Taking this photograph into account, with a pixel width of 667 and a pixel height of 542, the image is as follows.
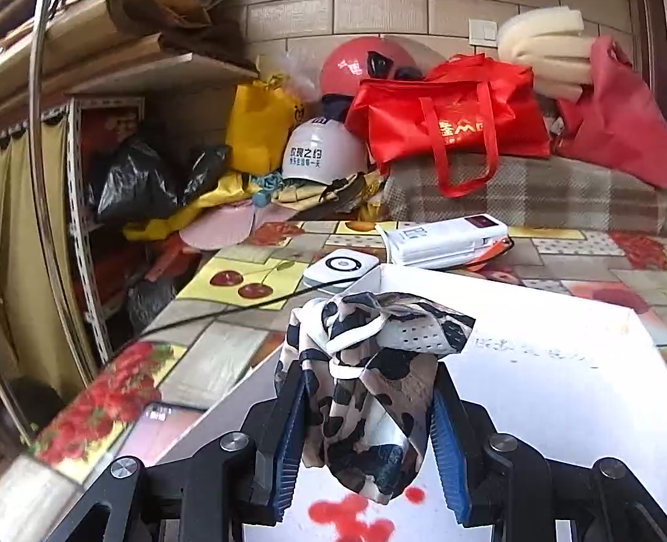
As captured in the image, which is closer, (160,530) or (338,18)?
(160,530)

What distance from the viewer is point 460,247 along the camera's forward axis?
17.09 inches

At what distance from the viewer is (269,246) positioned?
0.535 metres

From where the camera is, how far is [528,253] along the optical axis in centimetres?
48.8

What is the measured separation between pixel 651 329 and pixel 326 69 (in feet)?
2.765

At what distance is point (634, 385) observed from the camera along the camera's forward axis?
0.210 metres

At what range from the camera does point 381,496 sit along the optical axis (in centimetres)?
8.6

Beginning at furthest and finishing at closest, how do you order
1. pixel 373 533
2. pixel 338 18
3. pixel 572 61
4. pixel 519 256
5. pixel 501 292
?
1. pixel 338 18
2. pixel 572 61
3. pixel 519 256
4. pixel 501 292
5. pixel 373 533

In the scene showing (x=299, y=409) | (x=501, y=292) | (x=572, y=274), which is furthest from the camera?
(x=572, y=274)

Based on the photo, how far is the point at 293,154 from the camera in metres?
0.862

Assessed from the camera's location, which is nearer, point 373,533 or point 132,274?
point 373,533

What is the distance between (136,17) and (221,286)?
57.4cm

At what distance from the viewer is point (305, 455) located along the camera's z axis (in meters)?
0.099

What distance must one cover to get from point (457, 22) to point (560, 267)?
32.30 inches

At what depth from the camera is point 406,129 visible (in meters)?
0.679

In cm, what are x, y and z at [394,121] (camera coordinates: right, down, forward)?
(11.4, -29.4, 68.7)

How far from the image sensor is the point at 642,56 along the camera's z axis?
0.662 metres

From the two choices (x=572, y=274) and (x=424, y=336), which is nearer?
(x=424, y=336)

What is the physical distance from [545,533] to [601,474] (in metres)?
0.022

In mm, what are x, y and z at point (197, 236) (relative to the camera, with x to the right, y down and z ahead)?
(-334, -86, 875)

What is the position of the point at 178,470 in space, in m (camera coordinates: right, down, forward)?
(-0.036, 0.045, 0.072)

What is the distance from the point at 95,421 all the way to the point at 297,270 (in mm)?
290

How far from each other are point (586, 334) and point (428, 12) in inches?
38.96
